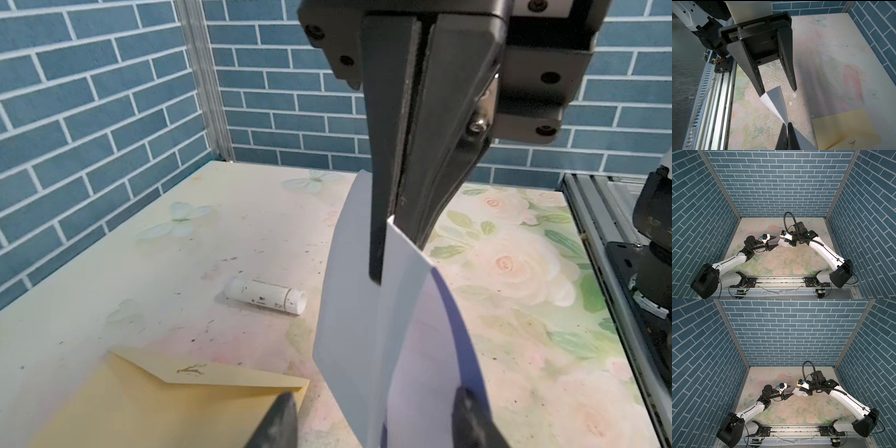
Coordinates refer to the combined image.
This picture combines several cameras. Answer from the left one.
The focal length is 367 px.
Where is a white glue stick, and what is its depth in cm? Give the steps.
Location: (265, 294)
Edges: (225, 285), (305, 304)
Span in the image = √((305 - 225)² + (304 - 285)²) = 82 px
True span ≈ 10.2 cm
Distance from the camera = focal length × true span / span in the image = 367 × 10.2 / 82 = 45.7 cm
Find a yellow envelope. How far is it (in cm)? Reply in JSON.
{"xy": [156, 415], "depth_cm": 33.8}
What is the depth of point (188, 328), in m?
0.42
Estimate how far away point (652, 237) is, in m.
0.38
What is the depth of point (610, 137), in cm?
64.9
